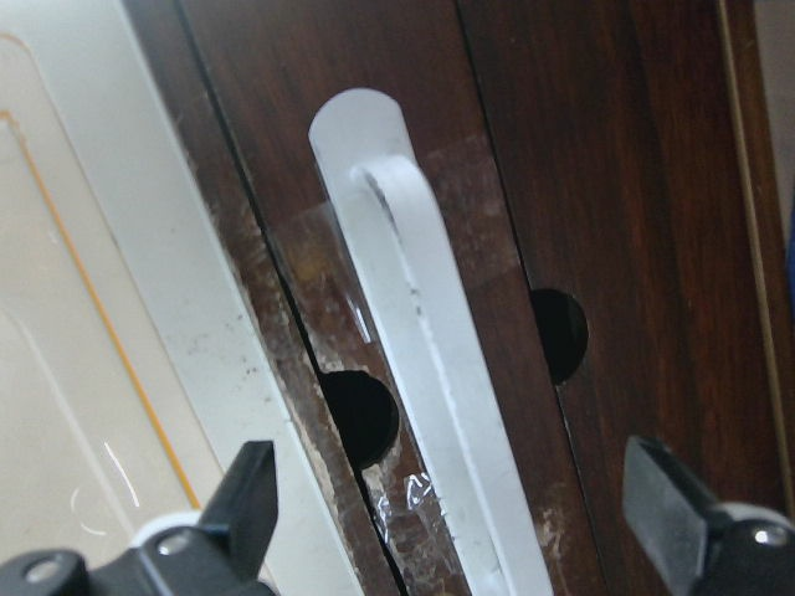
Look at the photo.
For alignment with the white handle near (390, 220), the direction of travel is left.
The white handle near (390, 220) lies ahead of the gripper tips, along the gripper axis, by 0.6 cm.
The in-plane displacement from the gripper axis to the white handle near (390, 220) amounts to 1.6 cm to the left and 5.9 cm up.
